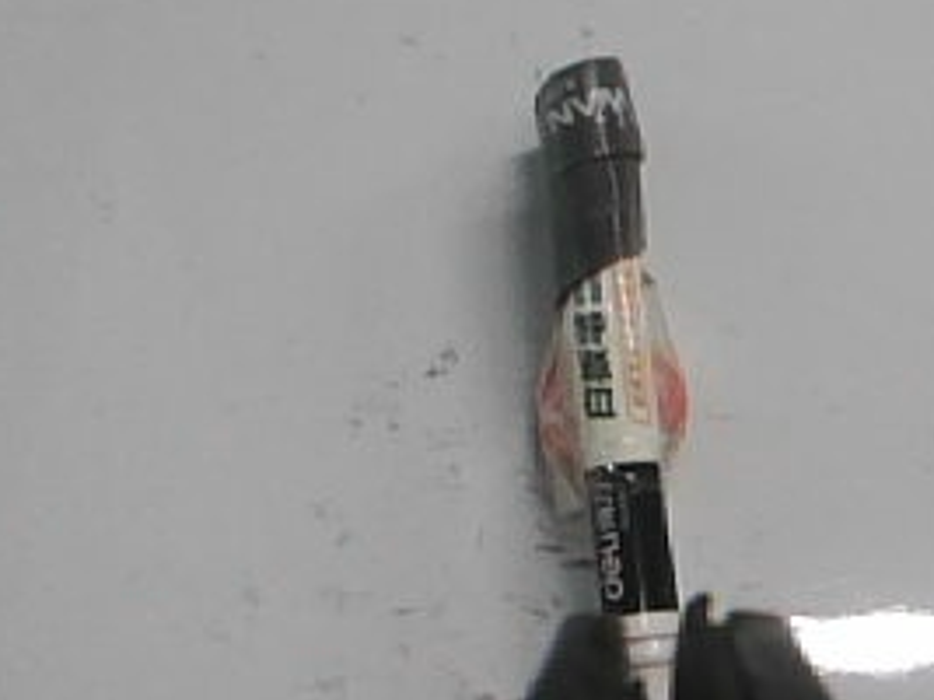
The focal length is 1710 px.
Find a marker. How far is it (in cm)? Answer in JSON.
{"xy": [613, 390], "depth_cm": 32.3}
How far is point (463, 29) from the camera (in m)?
0.365
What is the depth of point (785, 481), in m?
0.346
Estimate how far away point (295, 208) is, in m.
0.357
